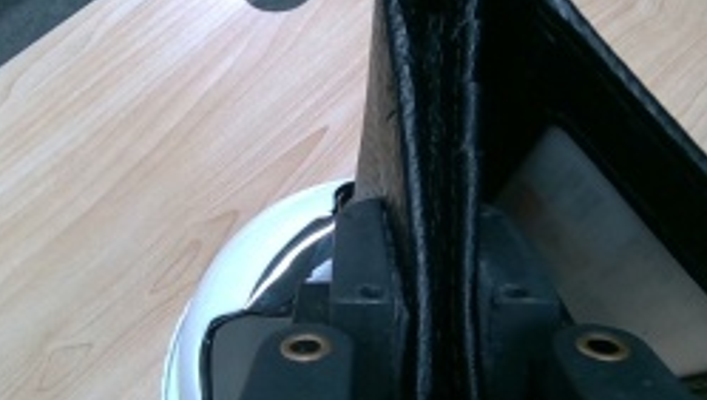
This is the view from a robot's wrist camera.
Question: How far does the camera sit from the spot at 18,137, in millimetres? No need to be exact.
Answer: 361 millimetres

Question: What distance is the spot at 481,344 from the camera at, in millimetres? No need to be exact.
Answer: 79 millimetres

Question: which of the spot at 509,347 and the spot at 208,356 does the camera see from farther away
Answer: The spot at 208,356

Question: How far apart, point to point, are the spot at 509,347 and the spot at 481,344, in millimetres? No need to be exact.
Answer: 4 millimetres

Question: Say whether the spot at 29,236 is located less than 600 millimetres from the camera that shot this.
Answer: Yes

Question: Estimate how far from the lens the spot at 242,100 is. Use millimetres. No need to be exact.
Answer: 368 millimetres

